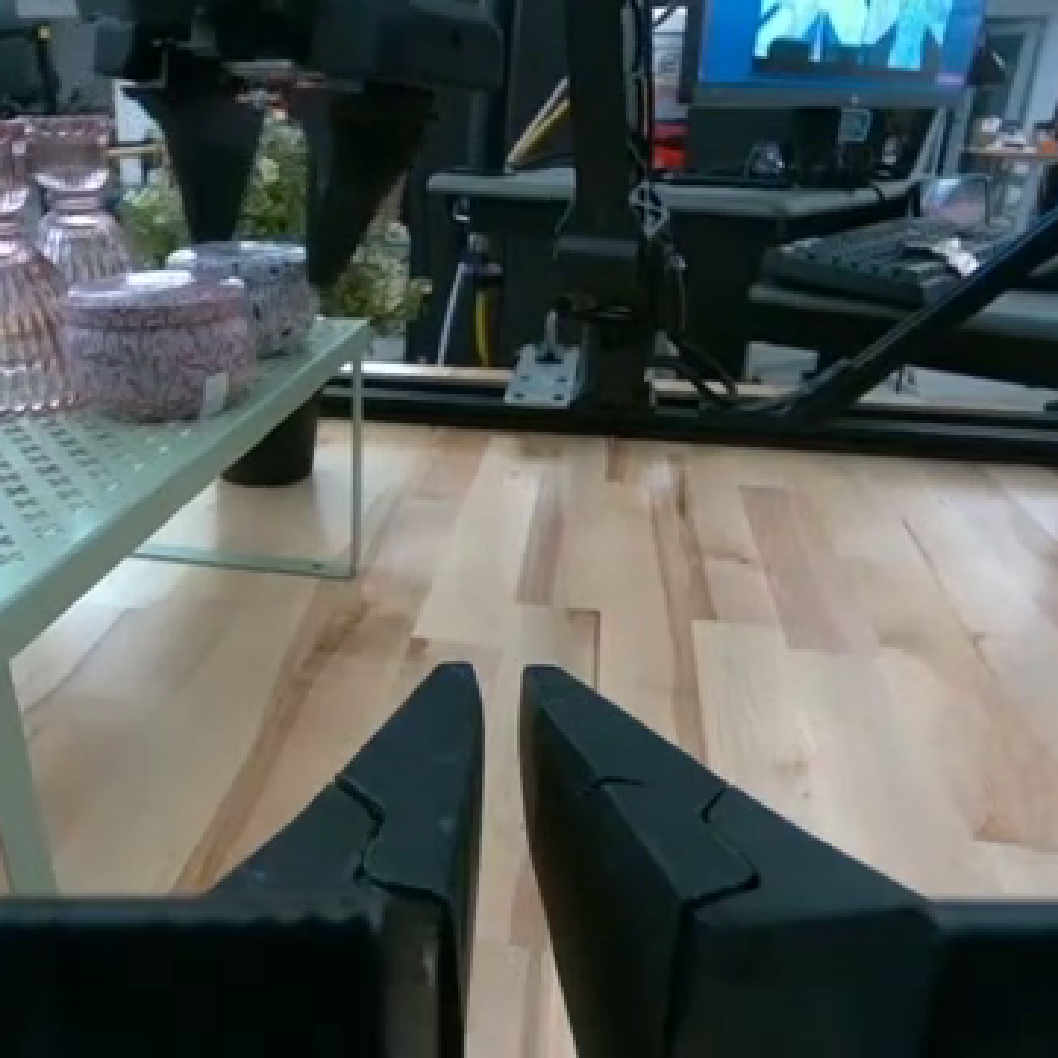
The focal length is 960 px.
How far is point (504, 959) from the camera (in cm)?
28.1
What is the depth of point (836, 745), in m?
0.384
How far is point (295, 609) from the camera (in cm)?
47.5
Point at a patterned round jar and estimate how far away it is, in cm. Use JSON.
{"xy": [157, 324], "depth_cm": 31.6}
